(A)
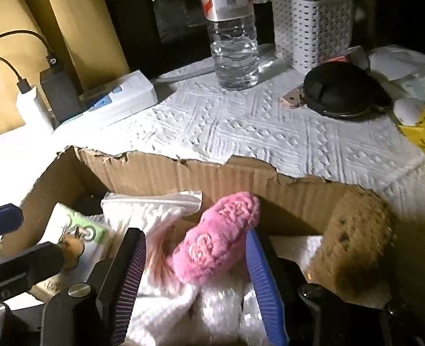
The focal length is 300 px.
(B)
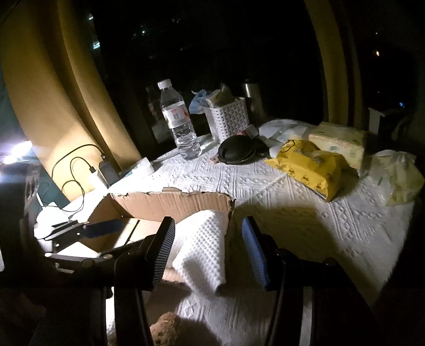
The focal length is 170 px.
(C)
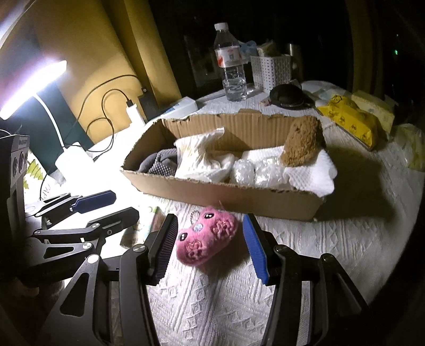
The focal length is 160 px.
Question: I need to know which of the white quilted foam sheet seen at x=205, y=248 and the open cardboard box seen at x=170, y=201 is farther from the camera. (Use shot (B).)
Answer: the open cardboard box

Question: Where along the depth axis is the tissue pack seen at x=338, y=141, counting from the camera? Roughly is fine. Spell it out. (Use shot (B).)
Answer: twenty-five centimetres

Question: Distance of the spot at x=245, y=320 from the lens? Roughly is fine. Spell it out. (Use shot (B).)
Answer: fourteen centimetres

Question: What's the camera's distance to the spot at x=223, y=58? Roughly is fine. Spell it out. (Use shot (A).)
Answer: thirty-six centimetres

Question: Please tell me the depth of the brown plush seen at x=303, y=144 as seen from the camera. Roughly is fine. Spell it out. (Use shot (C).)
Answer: fifteen centimetres

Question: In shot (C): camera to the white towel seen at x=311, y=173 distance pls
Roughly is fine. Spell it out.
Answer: fifteen centimetres

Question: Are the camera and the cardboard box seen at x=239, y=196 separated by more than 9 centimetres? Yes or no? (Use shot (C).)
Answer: yes

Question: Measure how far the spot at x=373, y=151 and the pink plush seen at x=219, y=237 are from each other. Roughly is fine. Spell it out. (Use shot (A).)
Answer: twenty-one centimetres

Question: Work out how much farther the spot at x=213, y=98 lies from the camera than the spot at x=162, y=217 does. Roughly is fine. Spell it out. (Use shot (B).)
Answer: twelve centimetres

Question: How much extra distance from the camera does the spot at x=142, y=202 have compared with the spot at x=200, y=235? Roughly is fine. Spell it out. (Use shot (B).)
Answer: twelve centimetres

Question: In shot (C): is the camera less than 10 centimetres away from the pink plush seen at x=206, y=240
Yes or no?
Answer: no

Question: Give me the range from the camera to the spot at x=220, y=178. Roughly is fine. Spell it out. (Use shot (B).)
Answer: thirty-seven centimetres

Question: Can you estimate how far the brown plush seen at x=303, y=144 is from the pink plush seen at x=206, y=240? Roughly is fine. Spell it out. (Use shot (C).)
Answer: fourteen centimetres

